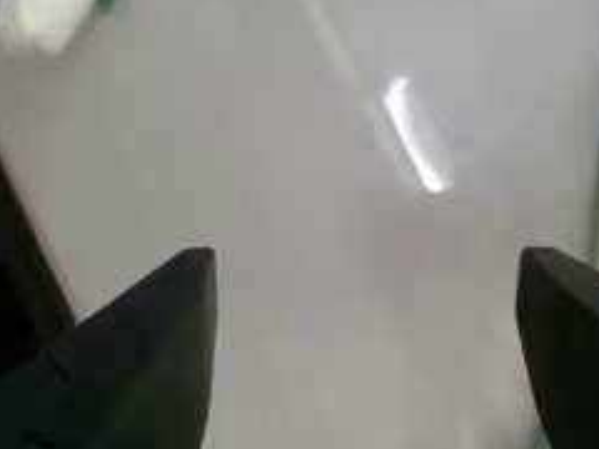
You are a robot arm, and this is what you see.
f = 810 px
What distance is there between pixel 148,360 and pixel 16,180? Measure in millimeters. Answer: 335 mm
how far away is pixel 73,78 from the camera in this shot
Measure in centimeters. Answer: 37 cm
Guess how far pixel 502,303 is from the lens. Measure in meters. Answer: 0.32 m
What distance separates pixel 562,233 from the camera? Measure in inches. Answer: 12 in
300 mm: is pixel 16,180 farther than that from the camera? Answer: Yes
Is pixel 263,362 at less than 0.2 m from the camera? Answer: No
